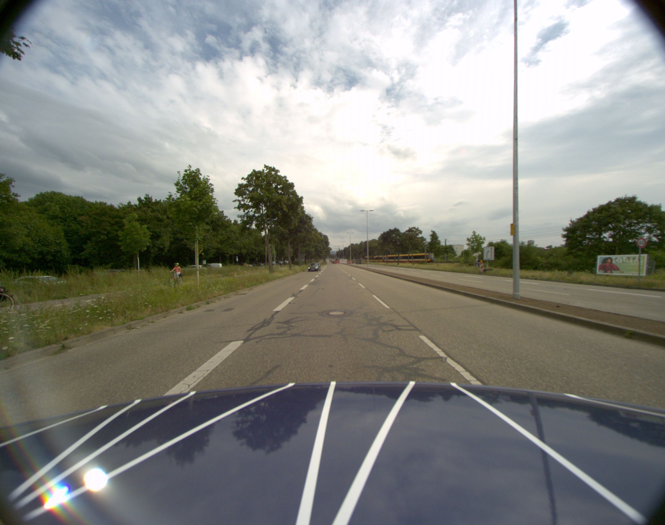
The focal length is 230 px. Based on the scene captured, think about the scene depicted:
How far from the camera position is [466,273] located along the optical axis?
1227 inches

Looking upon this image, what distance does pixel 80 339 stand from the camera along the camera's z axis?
200 inches

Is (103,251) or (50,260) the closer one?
(50,260)

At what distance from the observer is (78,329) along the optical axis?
549 cm

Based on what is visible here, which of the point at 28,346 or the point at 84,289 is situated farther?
the point at 84,289

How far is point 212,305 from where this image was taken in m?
9.94

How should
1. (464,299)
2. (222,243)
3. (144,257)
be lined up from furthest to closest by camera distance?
(222,243) > (144,257) > (464,299)

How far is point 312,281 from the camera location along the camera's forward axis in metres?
20.6

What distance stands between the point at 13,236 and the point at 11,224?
3.56 m

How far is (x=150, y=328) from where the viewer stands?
651 centimetres

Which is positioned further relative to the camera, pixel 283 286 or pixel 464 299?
pixel 283 286

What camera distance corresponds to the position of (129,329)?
602 cm

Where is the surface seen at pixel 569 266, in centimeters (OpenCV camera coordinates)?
(3824, 27, 3786)

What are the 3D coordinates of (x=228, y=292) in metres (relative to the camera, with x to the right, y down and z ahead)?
(-5.64, 1.46, 12.54)

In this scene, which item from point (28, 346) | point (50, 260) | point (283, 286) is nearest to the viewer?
point (28, 346)

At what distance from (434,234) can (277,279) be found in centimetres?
3206

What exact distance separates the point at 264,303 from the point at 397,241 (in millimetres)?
60802

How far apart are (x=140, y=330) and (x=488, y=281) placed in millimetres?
22378

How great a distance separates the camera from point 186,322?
707 cm

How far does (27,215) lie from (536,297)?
115 ft

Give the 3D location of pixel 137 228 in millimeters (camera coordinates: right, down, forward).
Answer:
(-15992, -3008, 19026)

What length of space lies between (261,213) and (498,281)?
23.0 metres

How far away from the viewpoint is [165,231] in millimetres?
31139
